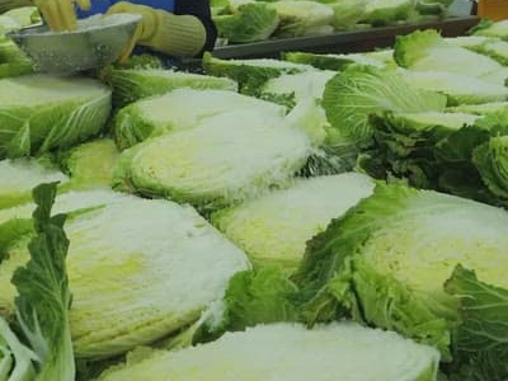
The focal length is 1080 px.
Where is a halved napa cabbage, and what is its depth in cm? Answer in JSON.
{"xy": [132, 273], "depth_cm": 133.9}
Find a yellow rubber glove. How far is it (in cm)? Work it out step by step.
Location: (163, 31)
Endpoints: (107, 13), (205, 42)
Span in pixels = √((205 − 107)² + (42 − 13)²) = 102 px
Physical span ≈ 20.8 cm
Distance = focal length × physical span / span in pixels = 1080 × 20.8 / 102 = 220.2 cm
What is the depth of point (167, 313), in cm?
131.5
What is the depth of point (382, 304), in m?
1.259
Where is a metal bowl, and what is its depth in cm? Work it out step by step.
Location: (78, 43)
Endpoints: (26, 52), (135, 31)
Span in pixels = √((135 − 26)² + (52 − 31)²) = 111 px
Physical span ≈ 18.7 cm
Distance = focal length × physical span / span in pixels = 1080 × 18.7 / 111 = 181.9 cm
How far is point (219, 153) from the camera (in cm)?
152.6
